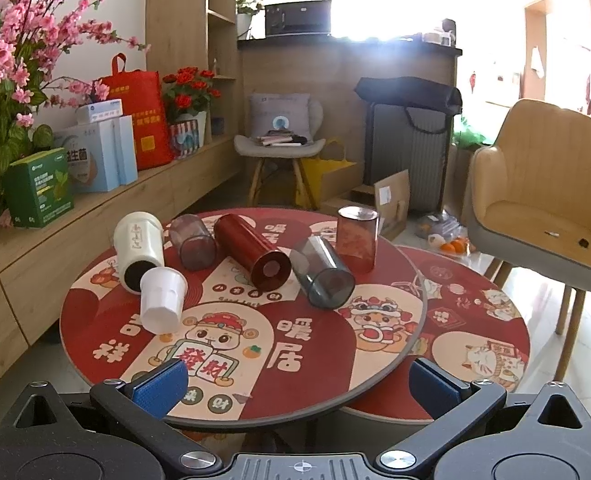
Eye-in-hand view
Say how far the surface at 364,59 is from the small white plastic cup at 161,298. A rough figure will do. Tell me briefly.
Somewhere around 76 inches.
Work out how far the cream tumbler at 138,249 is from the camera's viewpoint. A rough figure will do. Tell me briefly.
Looks like 18 inches.
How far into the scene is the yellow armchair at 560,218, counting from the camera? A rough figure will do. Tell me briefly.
That's 34 inches.
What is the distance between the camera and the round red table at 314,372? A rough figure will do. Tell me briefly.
Estimated at 13 inches.
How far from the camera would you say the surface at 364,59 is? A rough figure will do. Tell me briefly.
Looks like 72 inches.
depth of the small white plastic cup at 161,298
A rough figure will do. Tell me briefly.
15 inches or so.
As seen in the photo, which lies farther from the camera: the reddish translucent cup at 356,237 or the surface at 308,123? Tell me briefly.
The surface at 308,123 lies farther out.
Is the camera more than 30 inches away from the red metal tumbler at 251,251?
Nope.
